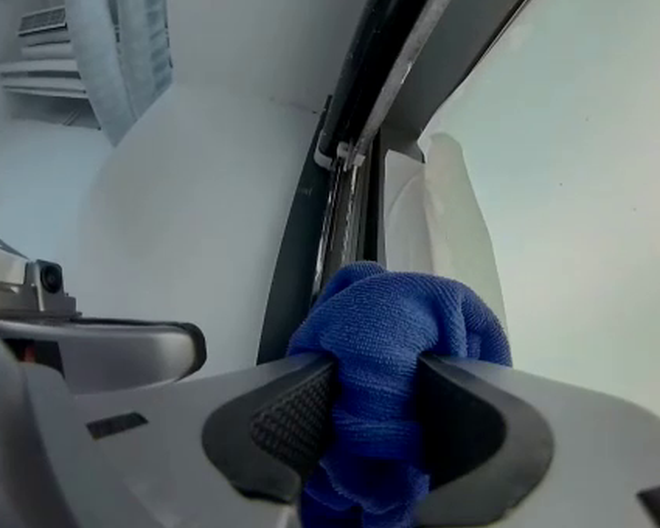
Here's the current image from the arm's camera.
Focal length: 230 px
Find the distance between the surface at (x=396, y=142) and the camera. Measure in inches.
8.5 inches
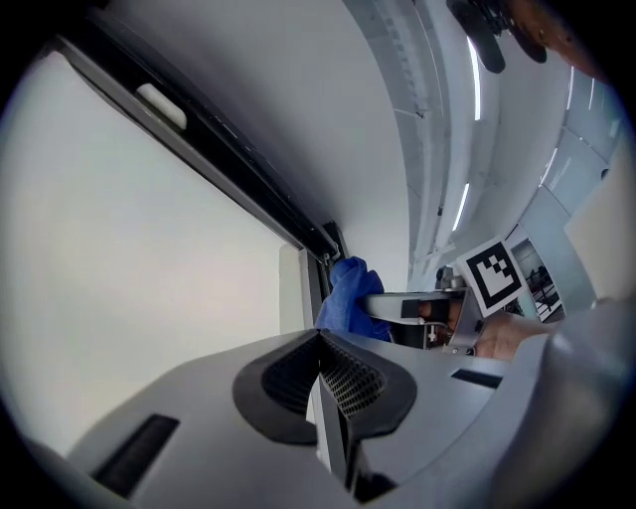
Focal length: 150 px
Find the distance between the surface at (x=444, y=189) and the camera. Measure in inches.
28.6 inches
